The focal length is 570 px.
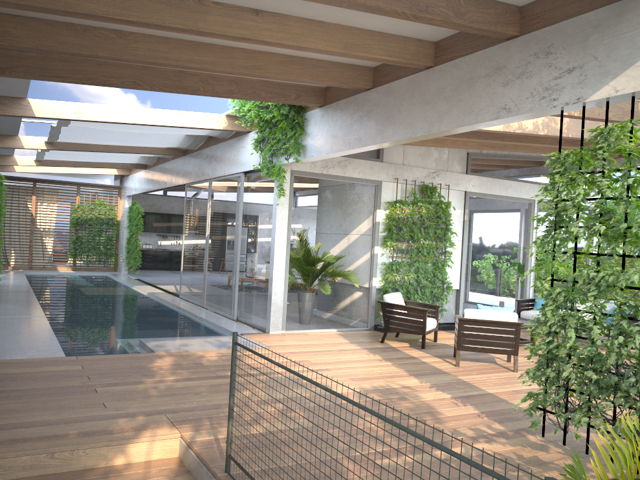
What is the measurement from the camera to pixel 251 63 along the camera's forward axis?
6209mm

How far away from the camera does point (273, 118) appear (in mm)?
9144

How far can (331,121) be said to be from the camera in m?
7.78

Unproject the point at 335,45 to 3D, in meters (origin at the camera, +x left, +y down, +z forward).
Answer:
(-0.15, -1.83, 5.42)

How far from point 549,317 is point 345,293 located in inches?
217

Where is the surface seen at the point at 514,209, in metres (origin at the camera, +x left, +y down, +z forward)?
(-4.01, -0.63, 11.87)

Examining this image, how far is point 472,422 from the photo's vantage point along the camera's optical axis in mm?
5084

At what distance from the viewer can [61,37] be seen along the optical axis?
5287 mm

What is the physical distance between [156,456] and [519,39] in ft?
14.9

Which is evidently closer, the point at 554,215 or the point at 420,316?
the point at 554,215

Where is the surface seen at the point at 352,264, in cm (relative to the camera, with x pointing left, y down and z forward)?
(-56, 42, 997)

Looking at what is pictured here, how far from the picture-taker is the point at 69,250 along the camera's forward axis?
790 inches

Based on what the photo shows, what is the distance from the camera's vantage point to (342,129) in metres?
7.52

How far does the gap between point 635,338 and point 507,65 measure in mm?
2552

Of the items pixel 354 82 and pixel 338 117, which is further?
pixel 338 117

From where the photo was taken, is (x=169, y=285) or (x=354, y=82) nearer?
(x=354, y=82)

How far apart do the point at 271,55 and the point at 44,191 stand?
16.6m

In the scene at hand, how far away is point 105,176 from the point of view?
20.7m

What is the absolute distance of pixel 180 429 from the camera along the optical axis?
14.6 feet

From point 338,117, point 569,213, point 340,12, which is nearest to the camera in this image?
point 569,213

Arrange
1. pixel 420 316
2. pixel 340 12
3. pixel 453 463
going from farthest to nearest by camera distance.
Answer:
pixel 420 316 > pixel 340 12 > pixel 453 463

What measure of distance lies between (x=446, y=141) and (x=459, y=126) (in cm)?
474

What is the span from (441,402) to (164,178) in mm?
11673
